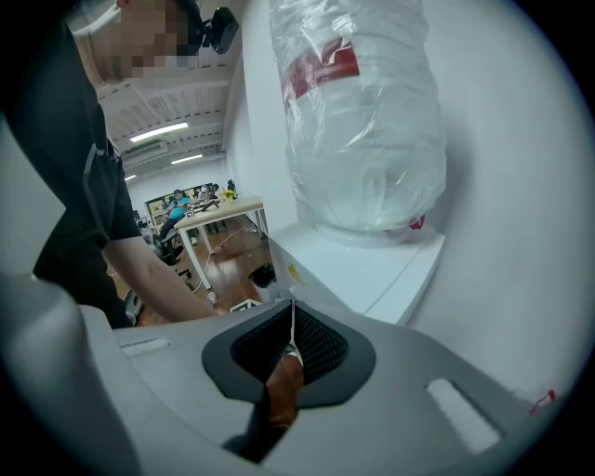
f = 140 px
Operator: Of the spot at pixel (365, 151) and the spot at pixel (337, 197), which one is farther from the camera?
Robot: Looks like the spot at pixel (337, 197).
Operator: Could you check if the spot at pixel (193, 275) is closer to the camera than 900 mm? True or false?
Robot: False
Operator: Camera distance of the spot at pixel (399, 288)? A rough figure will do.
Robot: 135 mm, roughly.
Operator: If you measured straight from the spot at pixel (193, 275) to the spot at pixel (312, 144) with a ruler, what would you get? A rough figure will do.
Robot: About 2167 mm.
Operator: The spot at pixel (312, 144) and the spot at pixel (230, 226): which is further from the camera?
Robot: The spot at pixel (230, 226) is deeper.
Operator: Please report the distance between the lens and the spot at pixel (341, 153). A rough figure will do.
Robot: Roughly 145 mm from the viewpoint.
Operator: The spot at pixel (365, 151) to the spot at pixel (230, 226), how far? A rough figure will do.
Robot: My estimate is 3561 mm.
